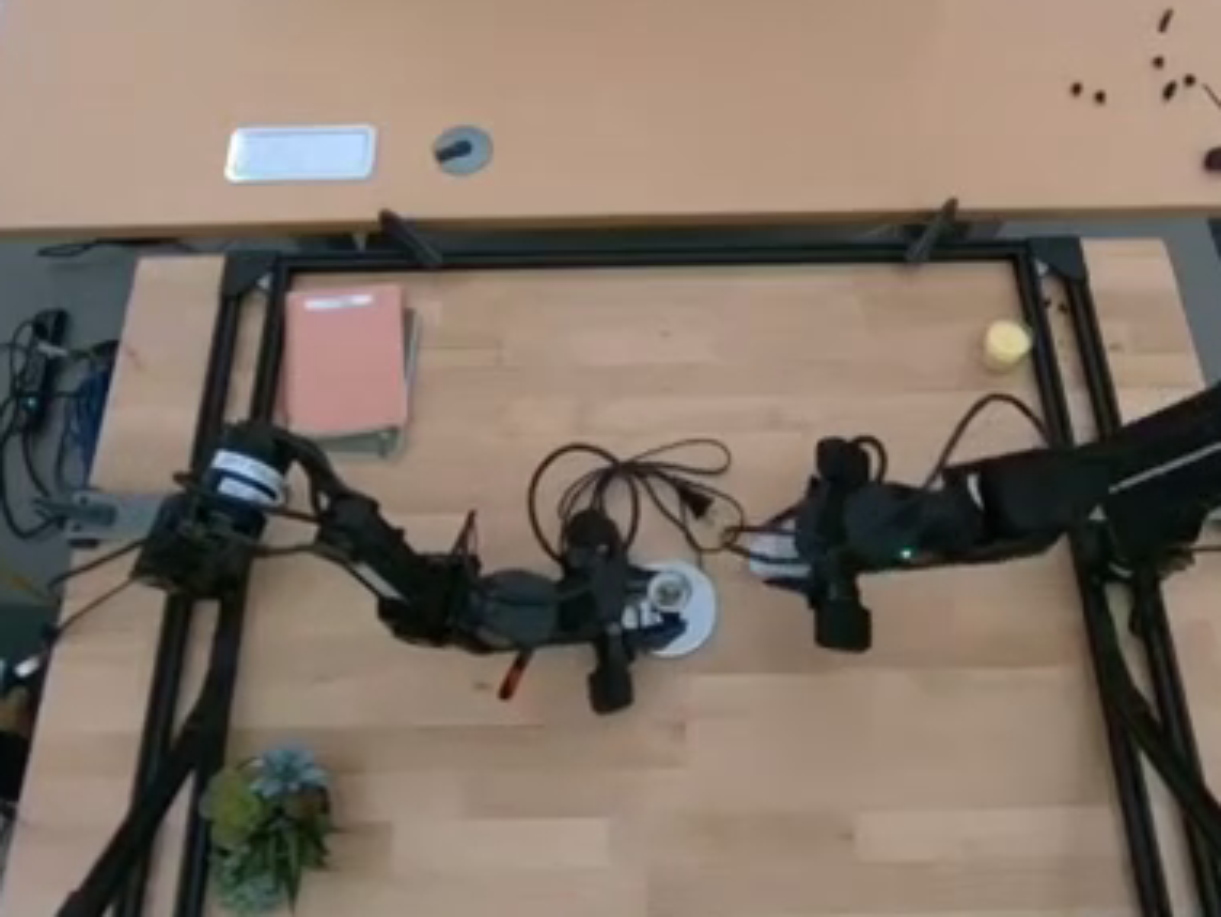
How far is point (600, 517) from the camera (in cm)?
97.6
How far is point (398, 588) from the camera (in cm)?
82.3
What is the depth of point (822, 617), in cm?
87.4
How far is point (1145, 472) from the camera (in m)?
0.736
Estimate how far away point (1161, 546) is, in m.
0.891
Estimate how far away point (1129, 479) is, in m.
0.743
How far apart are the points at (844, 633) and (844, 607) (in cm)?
2.2
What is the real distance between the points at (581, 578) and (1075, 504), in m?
0.412
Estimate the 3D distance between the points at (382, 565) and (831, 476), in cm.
39.4
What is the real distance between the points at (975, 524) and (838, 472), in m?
0.151
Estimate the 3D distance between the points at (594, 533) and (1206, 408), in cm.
52.3
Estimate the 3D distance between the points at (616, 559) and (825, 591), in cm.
19.8
